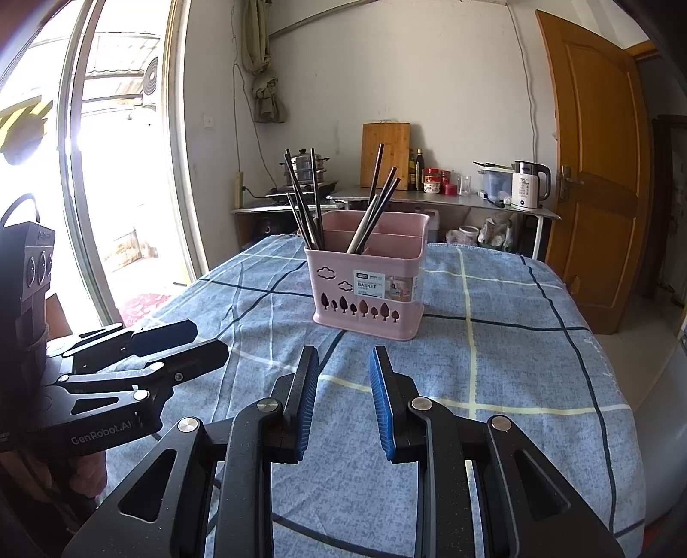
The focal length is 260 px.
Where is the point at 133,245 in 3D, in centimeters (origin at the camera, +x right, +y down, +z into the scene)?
(-316.1, -65.0, 306.2)

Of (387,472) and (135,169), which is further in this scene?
(135,169)

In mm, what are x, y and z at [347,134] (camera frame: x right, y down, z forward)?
(35, -1019, 1546)

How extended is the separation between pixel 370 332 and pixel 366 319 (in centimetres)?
1.9

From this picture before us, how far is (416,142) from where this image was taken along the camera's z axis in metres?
1.423

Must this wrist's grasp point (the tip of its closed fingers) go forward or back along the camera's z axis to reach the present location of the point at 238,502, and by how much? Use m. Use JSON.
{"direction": "back", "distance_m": 0.089}

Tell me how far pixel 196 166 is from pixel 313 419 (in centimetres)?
147.6

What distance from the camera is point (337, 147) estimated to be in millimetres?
1605

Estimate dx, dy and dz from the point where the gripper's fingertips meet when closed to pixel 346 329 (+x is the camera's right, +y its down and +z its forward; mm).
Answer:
(5, 18, 227)

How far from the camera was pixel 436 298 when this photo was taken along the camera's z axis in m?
0.402

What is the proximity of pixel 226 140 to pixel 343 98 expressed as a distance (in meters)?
0.803

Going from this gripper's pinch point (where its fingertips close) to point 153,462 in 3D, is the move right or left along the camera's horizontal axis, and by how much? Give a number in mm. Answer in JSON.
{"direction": "left", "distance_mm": 53}

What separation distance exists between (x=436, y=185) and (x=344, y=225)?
1215mm

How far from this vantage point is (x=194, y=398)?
246 millimetres

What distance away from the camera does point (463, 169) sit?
1.390 metres

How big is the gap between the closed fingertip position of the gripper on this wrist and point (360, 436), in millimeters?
125

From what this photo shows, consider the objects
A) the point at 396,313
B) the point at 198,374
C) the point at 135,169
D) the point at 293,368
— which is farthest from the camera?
the point at 135,169

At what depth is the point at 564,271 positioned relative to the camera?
110.0cm

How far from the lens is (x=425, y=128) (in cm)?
136.2

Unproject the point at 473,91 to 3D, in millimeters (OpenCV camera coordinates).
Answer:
(807, -1204, 1128)

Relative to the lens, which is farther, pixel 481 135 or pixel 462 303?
pixel 481 135

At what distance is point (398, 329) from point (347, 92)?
1.719 m

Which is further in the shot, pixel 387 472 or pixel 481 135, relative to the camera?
pixel 481 135

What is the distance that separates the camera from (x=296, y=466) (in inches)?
7.23

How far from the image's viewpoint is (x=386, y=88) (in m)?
1.311

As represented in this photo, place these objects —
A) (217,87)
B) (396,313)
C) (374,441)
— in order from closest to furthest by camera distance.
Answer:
1. (374,441)
2. (396,313)
3. (217,87)

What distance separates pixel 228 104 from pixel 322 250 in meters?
1.557
